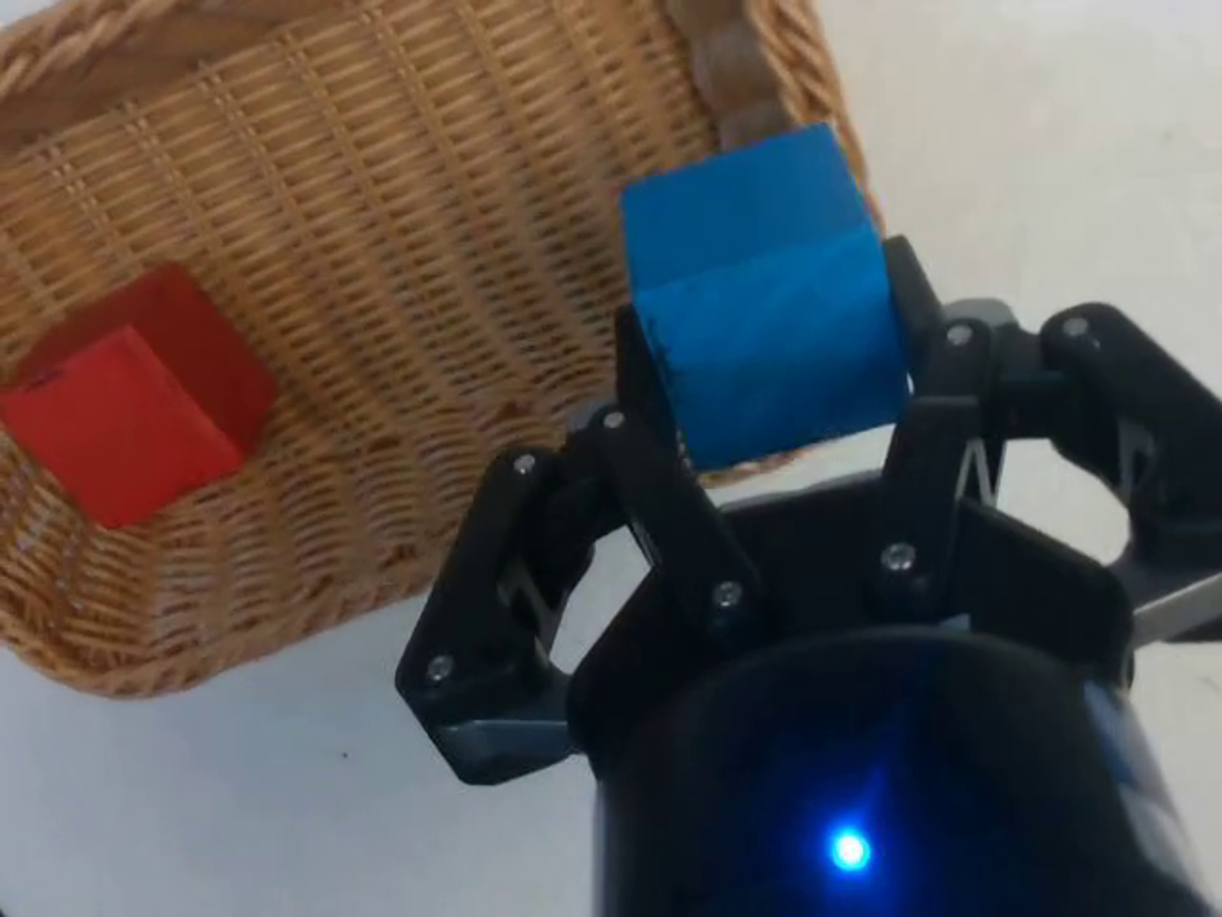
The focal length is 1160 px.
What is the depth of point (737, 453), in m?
0.222
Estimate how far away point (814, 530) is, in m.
0.152
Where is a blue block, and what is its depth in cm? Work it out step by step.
Position in the image: (760, 291)
Opposite edges: (646, 338), (883, 264)
Span in the image = sqrt((883 - 646)**2 + (338 - 264)**2) = 248 px
Physical span ~ 4.3 cm
Depth = focal length * physical span / span in the image = 1160 * 4.3 / 248 = 20.1 cm
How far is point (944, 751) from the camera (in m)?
0.108
